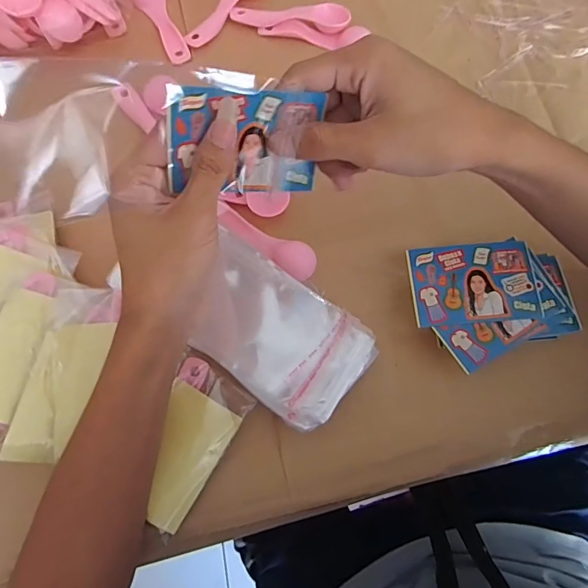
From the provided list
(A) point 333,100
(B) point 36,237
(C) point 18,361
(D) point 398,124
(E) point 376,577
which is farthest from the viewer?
(E) point 376,577

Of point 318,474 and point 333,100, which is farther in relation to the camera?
point 318,474

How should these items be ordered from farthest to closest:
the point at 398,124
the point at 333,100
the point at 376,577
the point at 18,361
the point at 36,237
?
the point at 376,577, the point at 36,237, the point at 18,361, the point at 333,100, the point at 398,124

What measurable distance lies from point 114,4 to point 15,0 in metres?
0.086

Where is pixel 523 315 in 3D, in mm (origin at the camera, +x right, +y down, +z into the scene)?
(167, 15, 314)

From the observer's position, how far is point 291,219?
394 mm

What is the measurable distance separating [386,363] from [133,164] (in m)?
0.230

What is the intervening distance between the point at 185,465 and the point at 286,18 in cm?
40.1

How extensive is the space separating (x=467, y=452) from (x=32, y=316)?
1.097ft

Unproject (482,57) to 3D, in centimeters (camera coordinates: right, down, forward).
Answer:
(17.9, -22.4, 41.0)

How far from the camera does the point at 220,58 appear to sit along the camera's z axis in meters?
0.412

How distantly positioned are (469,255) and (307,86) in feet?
0.574

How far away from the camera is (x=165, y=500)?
304 mm

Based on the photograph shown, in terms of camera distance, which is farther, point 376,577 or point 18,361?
point 376,577

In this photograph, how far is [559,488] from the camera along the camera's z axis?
0.554 meters

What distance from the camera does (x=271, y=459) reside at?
32.3cm

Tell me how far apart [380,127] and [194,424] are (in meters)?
0.235

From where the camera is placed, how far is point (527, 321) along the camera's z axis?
1.028ft

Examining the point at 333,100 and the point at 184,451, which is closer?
the point at 333,100

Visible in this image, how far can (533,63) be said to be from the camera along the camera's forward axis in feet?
1.327

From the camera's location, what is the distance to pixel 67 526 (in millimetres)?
252

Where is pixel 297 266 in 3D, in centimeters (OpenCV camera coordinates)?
(0.3, -2.2, 35.5)

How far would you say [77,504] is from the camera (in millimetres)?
253
